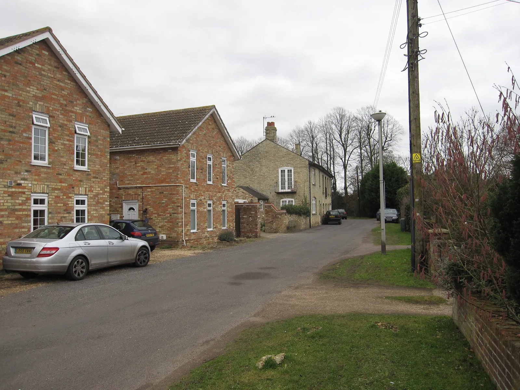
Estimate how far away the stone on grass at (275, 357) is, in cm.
494.1
